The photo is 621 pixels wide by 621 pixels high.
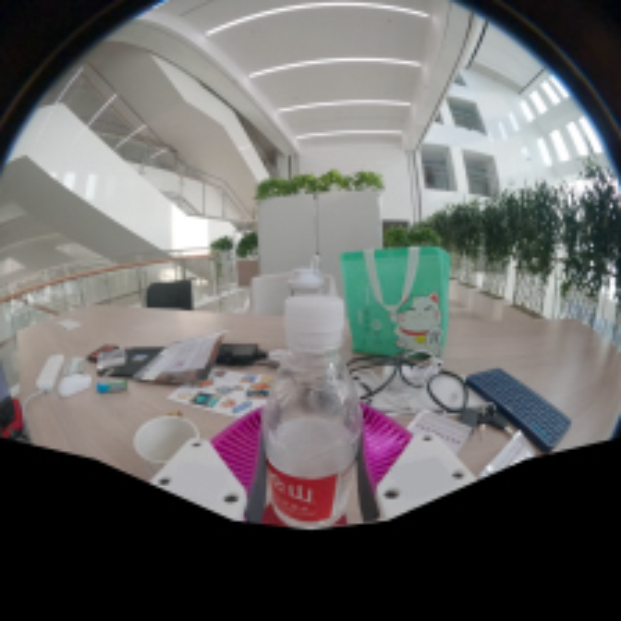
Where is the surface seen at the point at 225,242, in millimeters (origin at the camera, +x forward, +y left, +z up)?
(3151, 1202, 930)

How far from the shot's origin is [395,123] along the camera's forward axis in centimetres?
515.9

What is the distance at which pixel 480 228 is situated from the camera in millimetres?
2690

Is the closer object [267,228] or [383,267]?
[383,267]

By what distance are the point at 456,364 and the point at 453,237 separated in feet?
12.73

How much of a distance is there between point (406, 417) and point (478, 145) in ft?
23.84

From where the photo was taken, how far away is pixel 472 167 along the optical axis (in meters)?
4.74

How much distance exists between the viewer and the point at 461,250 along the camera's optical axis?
337.8cm

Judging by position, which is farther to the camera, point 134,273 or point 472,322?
point 134,273

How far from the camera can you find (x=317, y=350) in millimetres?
100

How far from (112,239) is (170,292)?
2594mm

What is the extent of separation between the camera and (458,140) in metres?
4.45

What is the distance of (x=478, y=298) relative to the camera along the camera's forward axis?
2.91 meters

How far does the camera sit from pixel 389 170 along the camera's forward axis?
20.369ft

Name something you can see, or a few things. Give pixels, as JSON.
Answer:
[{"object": "clear water bottle", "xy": [311, 417]}]

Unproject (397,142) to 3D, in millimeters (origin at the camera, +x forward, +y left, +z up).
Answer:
(5900, -2694, 5226)

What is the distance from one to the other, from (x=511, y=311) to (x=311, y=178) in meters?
2.92

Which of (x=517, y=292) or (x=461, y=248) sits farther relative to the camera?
(x=461, y=248)
